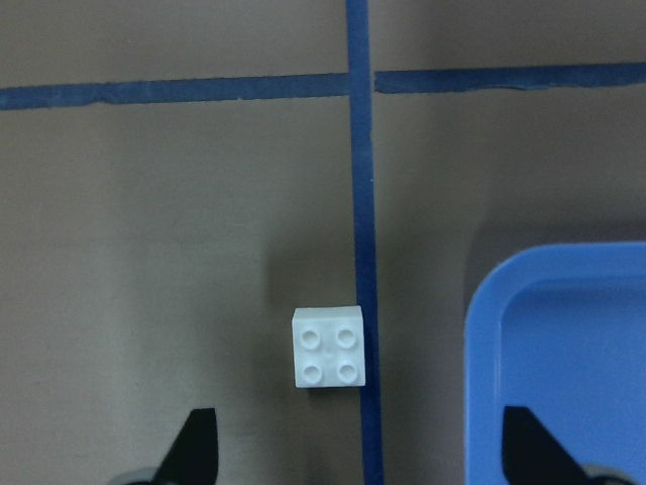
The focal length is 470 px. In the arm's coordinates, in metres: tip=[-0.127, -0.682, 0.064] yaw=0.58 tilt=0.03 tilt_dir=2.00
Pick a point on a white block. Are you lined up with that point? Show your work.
White block: pixel (328, 333)
Where the gripper would land: (353, 362)
Error right in the image ~ -0.011 m
Error up in the image ~ 0.013 m
Image right, in the arm's axes = (cos(yaw), sin(yaw)) = (cos(0.58), sin(0.58)) = (0.836, 0.548)
Image up, in the arm's axes = (-sin(yaw), cos(yaw)) = (-0.548, 0.836)
Move = error right * image right + error up * image up = -0.011 * (0.836, 0.548) + 0.013 * (-0.548, 0.836) = (-0.016, 0.005) m
Goal = tip + move = (-0.127, -0.682) + (-0.016, 0.005) = (-0.143, -0.677) m
Length of the move = sqrt((-0.016)**2 + 0.005**2) = 0.017 m
Lined up (within 0.02 m)? 0.017 < 0.02, so yes
